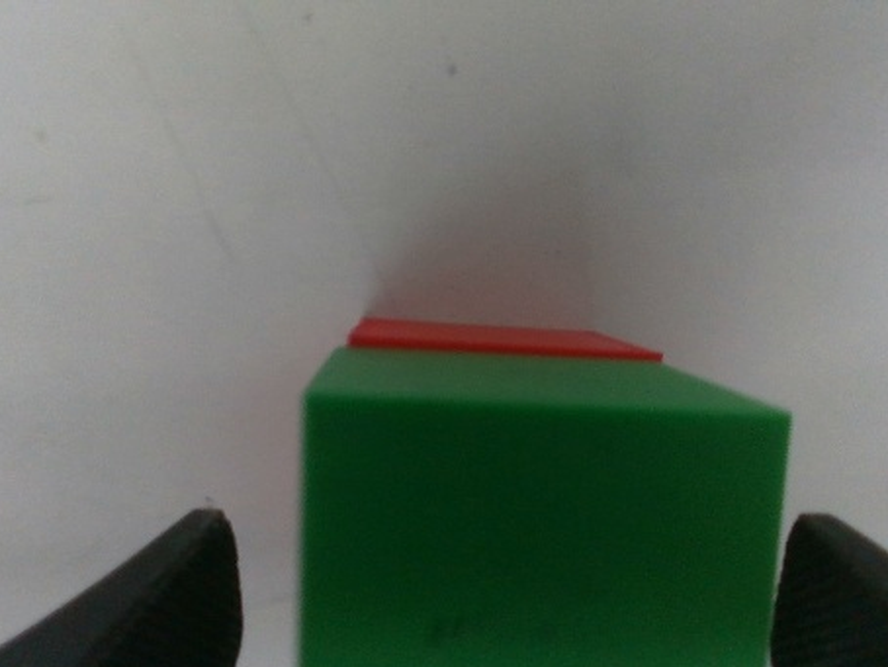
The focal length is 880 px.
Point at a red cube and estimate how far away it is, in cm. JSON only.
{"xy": [501, 341], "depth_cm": 16.8}
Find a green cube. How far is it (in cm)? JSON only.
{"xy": [542, 519], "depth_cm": 10.1}
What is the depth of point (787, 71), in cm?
18.5
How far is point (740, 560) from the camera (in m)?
0.106
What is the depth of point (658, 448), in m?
0.103
